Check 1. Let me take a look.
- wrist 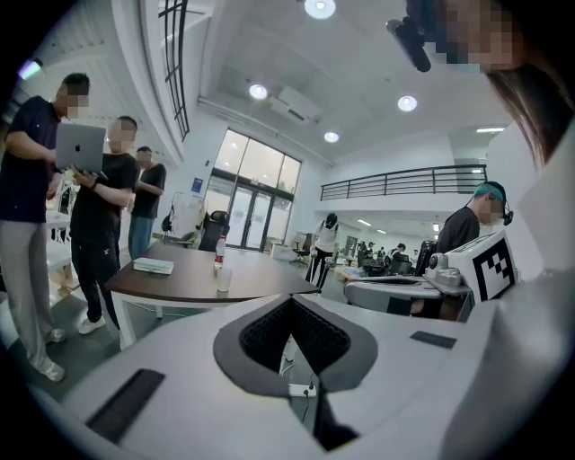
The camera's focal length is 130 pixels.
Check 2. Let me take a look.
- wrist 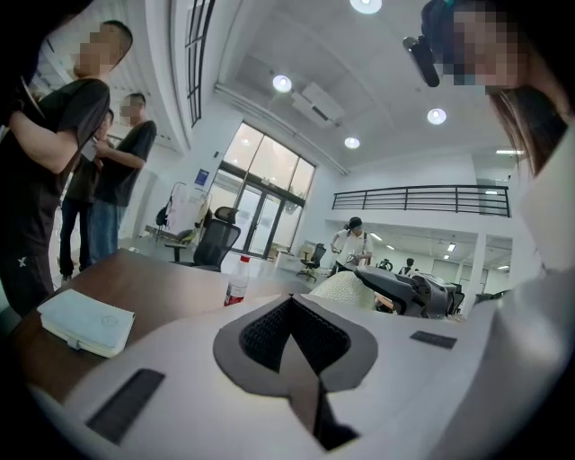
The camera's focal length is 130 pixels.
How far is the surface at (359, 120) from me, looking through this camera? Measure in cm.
359 centimetres
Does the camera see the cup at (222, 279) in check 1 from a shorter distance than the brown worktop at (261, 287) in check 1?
yes
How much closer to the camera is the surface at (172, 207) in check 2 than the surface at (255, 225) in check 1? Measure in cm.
248 centimetres
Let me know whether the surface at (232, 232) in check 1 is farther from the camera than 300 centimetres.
yes
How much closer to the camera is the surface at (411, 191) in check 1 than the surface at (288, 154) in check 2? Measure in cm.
191 centimetres
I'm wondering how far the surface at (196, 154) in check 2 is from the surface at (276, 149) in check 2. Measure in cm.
281 centimetres
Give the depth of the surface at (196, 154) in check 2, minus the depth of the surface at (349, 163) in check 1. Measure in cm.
-216 centimetres
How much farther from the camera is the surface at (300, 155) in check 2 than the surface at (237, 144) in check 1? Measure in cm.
71 centimetres
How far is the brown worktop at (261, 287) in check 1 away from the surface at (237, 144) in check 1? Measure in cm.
548 centimetres
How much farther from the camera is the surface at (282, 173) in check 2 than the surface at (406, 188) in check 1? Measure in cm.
170 centimetres
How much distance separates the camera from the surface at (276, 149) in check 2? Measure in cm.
473 centimetres
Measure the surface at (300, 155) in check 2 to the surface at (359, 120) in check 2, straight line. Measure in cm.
261 centimetres
